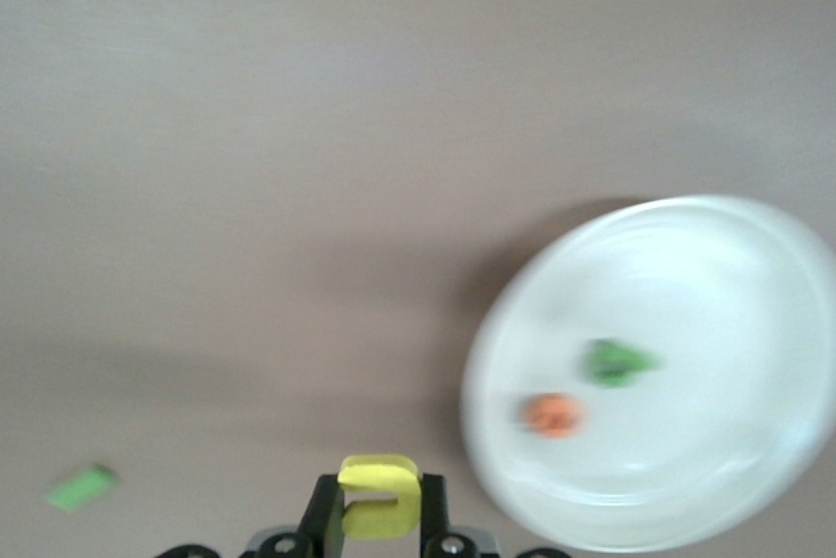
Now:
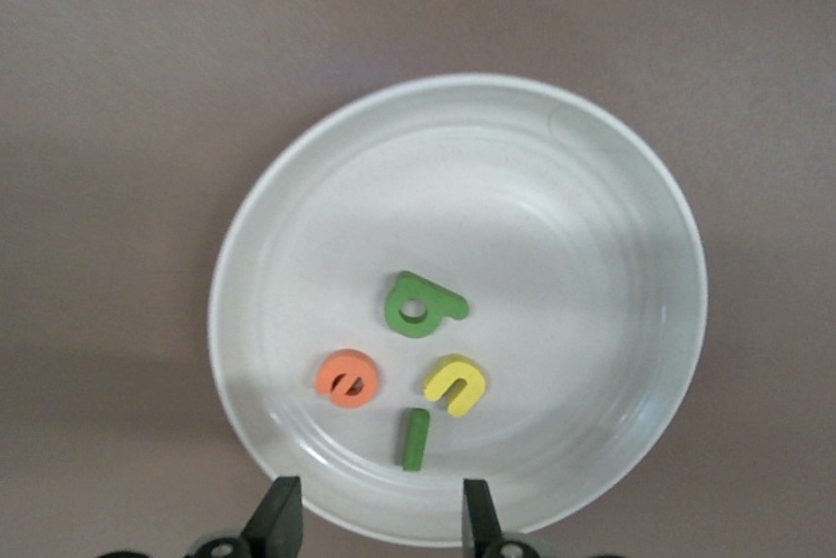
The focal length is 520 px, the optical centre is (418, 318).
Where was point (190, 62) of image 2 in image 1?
[465, 177]
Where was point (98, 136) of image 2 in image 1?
[388, 230]
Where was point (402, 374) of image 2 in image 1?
[593, 413]
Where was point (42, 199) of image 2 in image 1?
[338, 276]
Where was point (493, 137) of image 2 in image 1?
[686, 235]
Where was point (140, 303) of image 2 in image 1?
[397, 356]
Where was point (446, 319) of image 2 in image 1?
[632, 370]
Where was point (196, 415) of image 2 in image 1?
[425, 444]
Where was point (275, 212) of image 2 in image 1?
[528, 291]
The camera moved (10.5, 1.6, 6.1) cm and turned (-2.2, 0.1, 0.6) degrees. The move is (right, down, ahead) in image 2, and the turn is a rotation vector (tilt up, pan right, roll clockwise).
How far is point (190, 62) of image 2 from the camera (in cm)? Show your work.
Match in image 1: (465, 177)
Lens distortion: small
Without the rotation = (465, 177) rotated by (2.2, -0.1, -0.6) degrees = (463, 155)
Shift in x = 463 - 190 = 273 px
Pixels from centre = 463 - 418 = 45 px
Depth = (focal length * move right - pixels from centre * move ahead) / shift = (520 * 10.5 - 45 * 6.1) / 273 = (5460 - 274.5) / 273 = 5185.5 / 273 = 19.0 cm
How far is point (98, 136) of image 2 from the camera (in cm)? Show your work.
Match in image 1: (388, 230)
Lens distortion: small
Without the rotation = (388, 230) rotated by (2.2, -0.1, -0.6) degrees = (386, 210)
Shift in x = 386 - 98 = 288 px
Pixels from centre = 386 - 418 = -32 px
Depth = (focal length * move right - pixels from centre * move ahead) / shift = (520 * 10.5 - (-32) * 6.1) / 288 = (5460 - (-195.2)) / 288 = 5655.2 / 288 = 19.6 cm
